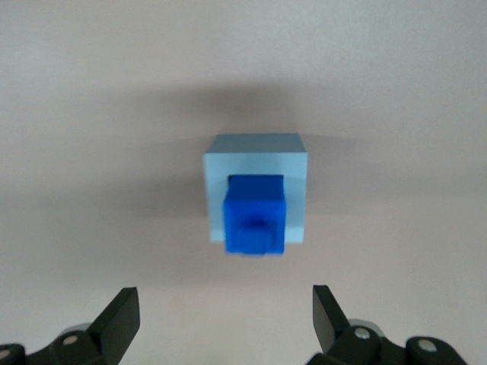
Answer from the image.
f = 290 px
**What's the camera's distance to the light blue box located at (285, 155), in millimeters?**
About 256mm.

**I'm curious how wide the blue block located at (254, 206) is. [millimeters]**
About 45mm.

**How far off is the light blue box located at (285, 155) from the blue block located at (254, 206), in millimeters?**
About 64mm.

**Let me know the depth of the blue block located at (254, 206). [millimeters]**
About 217mm.

